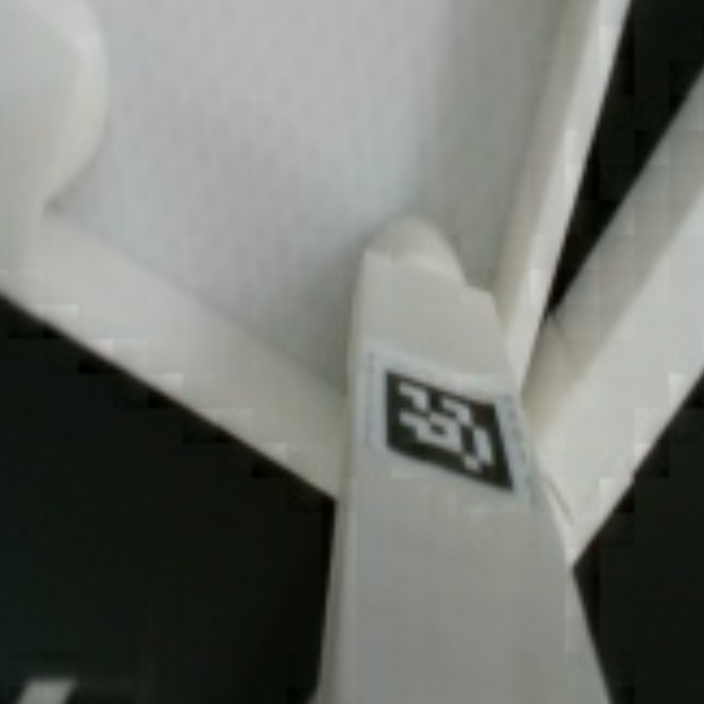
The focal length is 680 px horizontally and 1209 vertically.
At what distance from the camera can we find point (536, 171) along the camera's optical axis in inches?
6.72

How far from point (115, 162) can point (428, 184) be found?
84 millimetres

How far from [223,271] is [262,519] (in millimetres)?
45

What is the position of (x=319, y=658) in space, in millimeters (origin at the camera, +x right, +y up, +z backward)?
(-10, -55, -218)

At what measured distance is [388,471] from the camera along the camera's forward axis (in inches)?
4.04

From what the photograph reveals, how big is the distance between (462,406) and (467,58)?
76 millimetres

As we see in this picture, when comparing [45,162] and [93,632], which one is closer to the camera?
[45,162]

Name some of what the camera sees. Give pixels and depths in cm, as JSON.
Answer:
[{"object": "tabletop panel", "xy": [297, 84], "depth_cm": 18.3}]

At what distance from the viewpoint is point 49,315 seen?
16.5 cm

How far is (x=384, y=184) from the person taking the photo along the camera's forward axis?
18.8 centimetres

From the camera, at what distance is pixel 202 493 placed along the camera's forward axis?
209 millimetres

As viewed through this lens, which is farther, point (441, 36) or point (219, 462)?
point (219, 462)

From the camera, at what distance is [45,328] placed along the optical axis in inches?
7.91

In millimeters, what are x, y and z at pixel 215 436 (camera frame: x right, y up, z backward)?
(-40, -14, -205)

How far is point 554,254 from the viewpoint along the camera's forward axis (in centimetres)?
16.2

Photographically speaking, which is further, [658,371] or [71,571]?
[71,571]

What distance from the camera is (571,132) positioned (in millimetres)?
156

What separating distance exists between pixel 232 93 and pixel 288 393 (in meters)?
0.047
